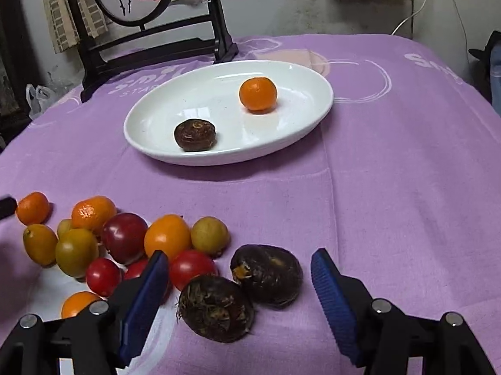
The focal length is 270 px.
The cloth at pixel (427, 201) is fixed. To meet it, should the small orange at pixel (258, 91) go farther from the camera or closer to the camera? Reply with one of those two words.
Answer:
closer
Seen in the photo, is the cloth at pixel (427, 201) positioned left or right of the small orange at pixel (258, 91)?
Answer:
right
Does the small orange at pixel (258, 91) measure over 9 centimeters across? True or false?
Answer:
False
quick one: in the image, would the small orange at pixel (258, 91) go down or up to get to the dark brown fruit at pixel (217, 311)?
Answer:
down
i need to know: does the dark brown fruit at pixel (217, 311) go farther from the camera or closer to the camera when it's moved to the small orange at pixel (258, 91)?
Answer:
farther
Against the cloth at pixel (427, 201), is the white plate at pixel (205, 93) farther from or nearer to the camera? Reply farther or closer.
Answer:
farther
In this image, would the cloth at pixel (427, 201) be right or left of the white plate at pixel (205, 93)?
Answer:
right
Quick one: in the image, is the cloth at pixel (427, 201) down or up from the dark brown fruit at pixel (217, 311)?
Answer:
up
